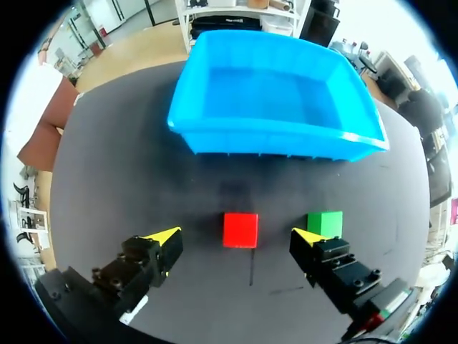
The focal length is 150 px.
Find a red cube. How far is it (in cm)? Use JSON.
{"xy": [240, 226], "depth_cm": 12.5}
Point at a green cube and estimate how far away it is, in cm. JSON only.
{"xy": [325, 223], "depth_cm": 12.3}
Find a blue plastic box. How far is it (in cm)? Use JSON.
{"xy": [256, 92], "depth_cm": 18.3}
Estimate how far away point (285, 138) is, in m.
0.121
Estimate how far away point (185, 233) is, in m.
0.148
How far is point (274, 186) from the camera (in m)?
0.161
